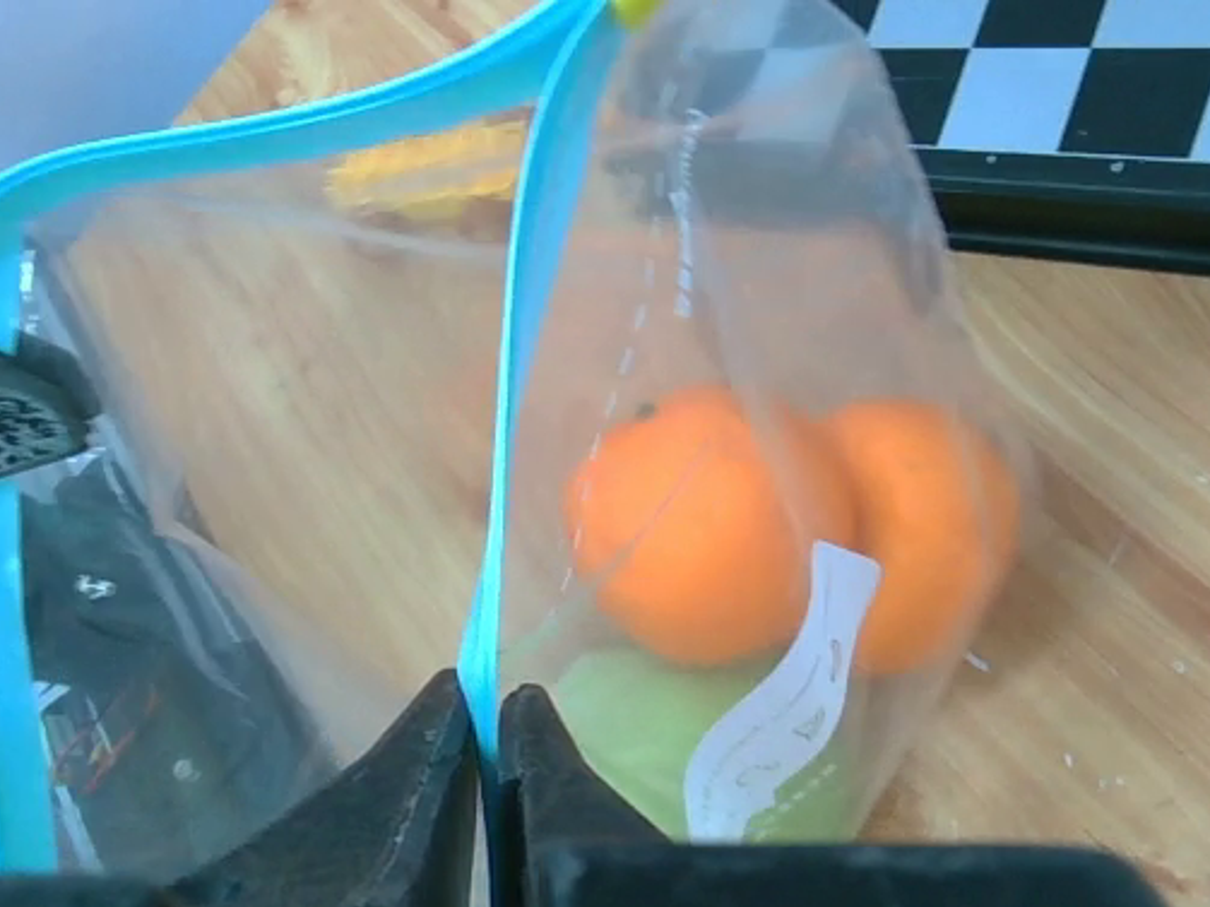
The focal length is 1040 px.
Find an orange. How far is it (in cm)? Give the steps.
Position in the image: (932, 479)
Edges: (915, 402), (946, 656)
Span in the image = √((946 − 915)² + (656 − 402)²) = 256 px
Real span ≈ 7.4 cm
Depth = focal length × real span ÷ span in the image = 1040 × 7.4 ÷ 256 = 30.1 cm
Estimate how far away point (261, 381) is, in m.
0.507
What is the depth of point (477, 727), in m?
0.122
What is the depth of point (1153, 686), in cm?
29.6
